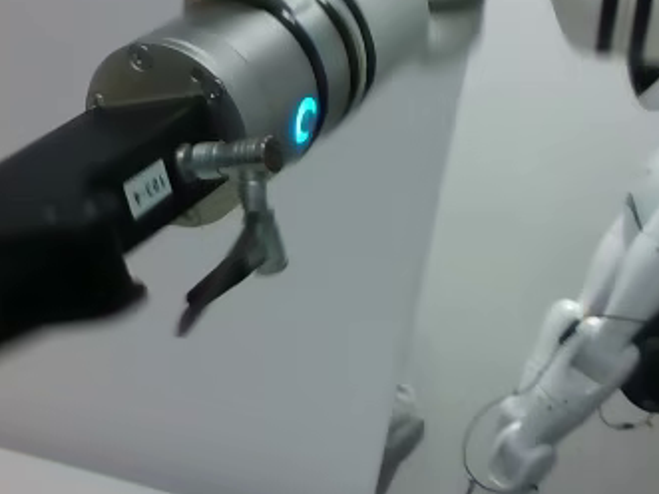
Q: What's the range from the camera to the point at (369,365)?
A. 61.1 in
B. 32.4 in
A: B. 32.4 in
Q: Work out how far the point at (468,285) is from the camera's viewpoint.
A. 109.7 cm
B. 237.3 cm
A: B. 237.3 cm
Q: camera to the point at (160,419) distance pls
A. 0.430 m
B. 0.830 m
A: B. 0.830 m
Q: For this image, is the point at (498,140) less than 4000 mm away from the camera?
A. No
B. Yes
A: B. Yes
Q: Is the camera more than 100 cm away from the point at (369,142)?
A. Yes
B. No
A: B. No
